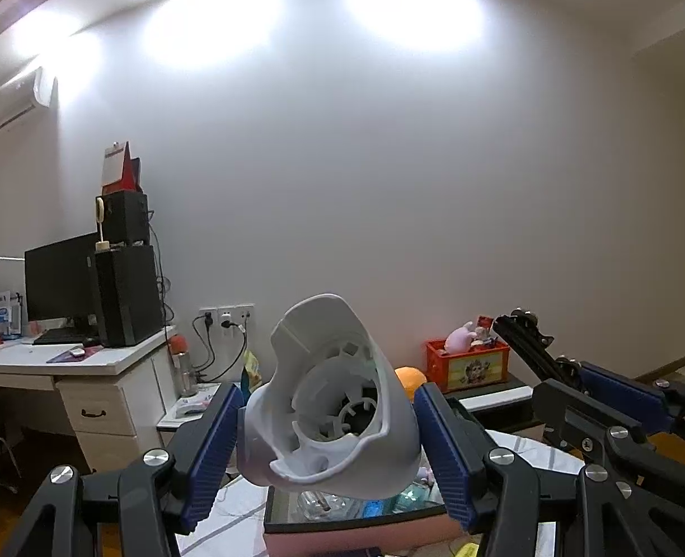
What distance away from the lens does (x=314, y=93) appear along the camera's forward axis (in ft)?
4.503

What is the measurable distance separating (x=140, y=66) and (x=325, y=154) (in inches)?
43.23

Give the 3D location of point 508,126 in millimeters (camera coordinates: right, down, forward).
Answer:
(831, -761, 1455)

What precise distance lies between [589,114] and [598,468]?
225.8 centimetres

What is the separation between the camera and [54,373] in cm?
83.8

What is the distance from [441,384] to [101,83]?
222.6 centimetres

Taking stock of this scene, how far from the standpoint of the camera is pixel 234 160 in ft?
4.494

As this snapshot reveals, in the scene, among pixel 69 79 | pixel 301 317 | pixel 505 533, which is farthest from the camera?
pixel 69 79

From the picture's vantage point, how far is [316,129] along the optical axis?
4.551 feet

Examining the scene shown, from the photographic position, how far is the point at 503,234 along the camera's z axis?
1493 mm

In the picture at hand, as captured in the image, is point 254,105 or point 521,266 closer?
point 254,105

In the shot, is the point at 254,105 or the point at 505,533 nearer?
the point at 505,533

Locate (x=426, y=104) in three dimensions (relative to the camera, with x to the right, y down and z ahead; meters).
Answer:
(0.390, -0.804, 1.415)

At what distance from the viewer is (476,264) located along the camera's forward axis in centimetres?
149.2

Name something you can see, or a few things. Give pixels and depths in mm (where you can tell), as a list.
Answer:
- air conditioner [6,107]
- plain white wall [416,182]: 1441 mm

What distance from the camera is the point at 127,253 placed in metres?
1.098

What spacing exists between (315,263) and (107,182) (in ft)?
3.070

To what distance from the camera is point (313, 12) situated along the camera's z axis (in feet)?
4.365
